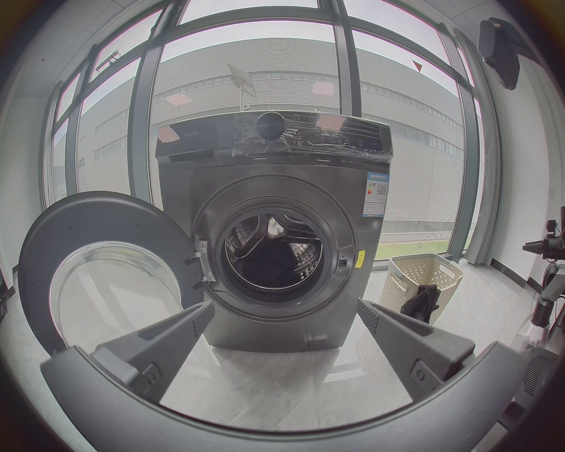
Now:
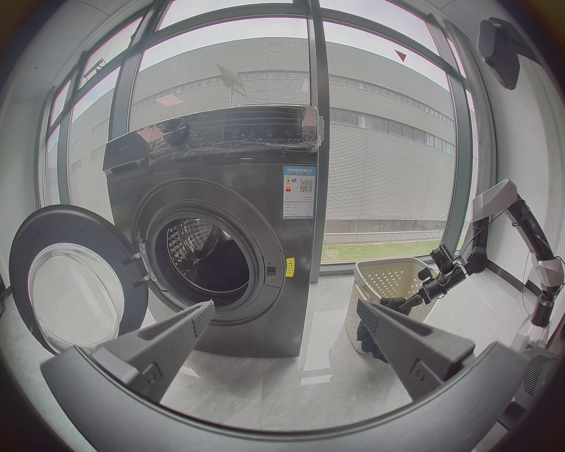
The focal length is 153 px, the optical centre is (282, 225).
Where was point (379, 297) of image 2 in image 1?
[417, 286]
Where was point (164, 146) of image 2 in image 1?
[255, 139]
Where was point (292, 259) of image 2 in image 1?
[363, 252]
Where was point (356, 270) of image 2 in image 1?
[391, 264]
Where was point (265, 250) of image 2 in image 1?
[342, 244]
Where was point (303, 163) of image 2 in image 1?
[381, 170]
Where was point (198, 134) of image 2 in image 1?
[295, 132]
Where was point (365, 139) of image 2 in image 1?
hidden
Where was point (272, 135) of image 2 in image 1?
[362, 145]
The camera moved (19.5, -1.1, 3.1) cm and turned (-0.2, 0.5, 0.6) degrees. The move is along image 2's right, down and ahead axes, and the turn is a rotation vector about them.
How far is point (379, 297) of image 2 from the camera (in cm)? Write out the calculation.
Match in image 1: (417, 286)
Lens distortion: too large to triangulate
Depth by eye ≈ 40.3 cm
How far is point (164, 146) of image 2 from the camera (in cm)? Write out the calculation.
Match in image 1: (255, 139)
Lens distortion: too large to triangulate
Depth by eye ≈ 26.0 cm
